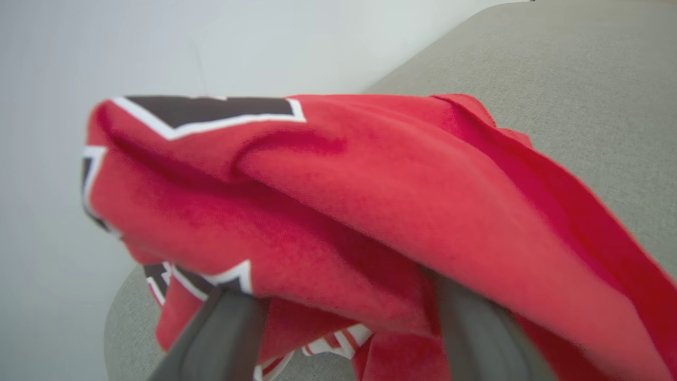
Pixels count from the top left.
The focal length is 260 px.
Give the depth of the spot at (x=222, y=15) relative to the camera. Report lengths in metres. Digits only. 0.29
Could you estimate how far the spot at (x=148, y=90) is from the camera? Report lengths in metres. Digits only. 0.28
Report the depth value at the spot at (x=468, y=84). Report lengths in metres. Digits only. 0.33
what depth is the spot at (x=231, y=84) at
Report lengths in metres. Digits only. 0.34
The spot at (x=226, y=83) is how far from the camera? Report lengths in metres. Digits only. 0.33
